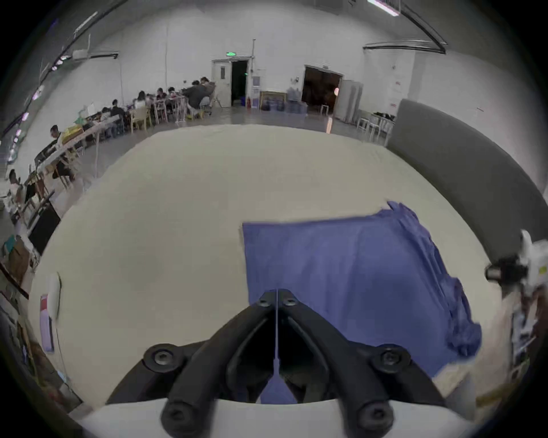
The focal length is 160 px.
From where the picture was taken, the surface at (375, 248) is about 0.33 m away.
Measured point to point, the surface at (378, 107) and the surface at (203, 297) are 8.93 m apart.
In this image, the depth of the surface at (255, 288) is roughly 0.25 m.
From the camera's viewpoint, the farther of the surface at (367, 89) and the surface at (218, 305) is the surface at (367, 89).
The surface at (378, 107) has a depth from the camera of 5.38 m.
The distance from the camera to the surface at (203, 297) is 0.23 m.
